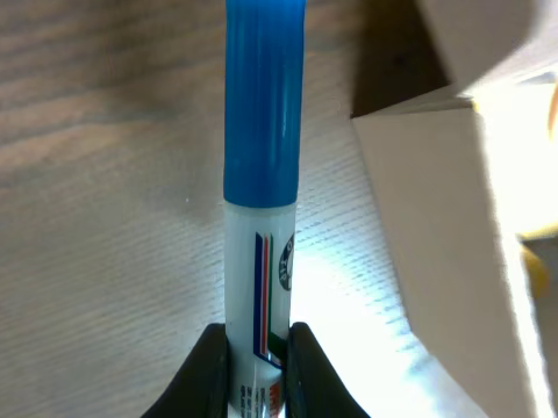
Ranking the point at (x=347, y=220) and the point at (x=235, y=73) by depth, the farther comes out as the point at (x=347, y=220).
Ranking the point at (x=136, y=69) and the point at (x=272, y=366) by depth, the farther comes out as the point at (x=136, y=69).
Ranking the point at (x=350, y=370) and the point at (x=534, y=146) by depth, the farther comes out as the point at (x=350, y=370).
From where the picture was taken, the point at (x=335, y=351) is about 0.23 m away.
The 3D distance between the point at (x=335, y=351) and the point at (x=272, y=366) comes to 0.16 m.
